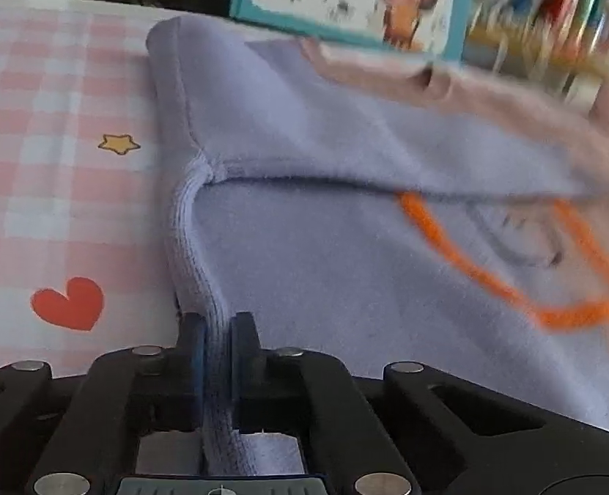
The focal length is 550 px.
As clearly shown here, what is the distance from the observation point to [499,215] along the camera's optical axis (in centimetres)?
29.7

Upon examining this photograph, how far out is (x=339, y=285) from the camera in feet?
0.68

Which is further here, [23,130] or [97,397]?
[23,130]

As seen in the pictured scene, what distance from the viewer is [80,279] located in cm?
18.0

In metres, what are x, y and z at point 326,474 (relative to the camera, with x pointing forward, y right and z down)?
(0.067, 0.004, 0.029)

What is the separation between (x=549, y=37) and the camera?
24.49 inches

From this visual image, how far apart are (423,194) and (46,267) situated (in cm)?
19.0

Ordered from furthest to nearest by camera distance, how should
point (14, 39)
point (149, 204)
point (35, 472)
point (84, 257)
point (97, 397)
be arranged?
point (14, 39) → point (149, 204) → point (84, 257) → point (97, 397) → point (35, 472)

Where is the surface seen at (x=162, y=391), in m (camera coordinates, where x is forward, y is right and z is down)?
(0.092, -0.024, 0.026)

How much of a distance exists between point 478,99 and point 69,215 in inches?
14.37

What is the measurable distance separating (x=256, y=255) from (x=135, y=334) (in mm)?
58

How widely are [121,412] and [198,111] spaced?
0.21 metres

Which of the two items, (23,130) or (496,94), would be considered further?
(496,94)

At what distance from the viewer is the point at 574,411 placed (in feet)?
0.57

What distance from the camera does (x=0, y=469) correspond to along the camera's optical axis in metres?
0.06

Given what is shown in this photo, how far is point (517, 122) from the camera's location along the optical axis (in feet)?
1.46

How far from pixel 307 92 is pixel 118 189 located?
152 millimetres

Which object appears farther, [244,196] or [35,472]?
[244,196]

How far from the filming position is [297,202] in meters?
0.24

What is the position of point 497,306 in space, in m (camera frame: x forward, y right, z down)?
(0.219, 0.081, 0.025)

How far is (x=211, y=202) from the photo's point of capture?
225mm

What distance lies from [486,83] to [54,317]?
507 mm

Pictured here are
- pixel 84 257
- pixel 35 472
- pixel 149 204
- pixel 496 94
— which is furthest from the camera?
pixel 496 94
